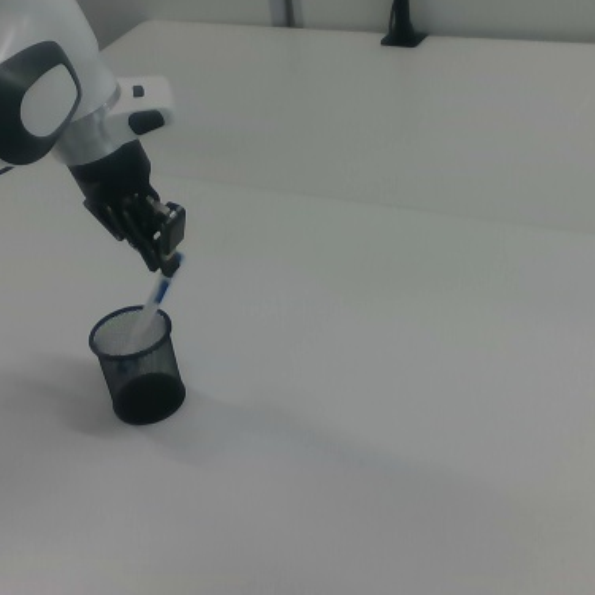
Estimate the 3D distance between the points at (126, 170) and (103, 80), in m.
0.09
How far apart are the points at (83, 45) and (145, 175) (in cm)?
15.3
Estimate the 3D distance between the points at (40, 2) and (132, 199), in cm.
22.4
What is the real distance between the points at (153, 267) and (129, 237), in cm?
5.0
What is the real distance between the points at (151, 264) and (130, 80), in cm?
21.8
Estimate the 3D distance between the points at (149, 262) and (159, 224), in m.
0.10
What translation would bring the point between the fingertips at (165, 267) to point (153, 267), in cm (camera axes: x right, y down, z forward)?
-1.4, 0.0, 0.0
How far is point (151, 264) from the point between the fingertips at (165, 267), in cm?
1.6
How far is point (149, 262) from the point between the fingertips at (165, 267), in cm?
1.8
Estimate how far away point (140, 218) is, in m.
0.98
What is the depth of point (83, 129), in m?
0.88
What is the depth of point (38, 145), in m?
0.81
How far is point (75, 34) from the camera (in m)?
0.84
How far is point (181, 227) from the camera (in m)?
0.98
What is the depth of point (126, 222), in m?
1.01
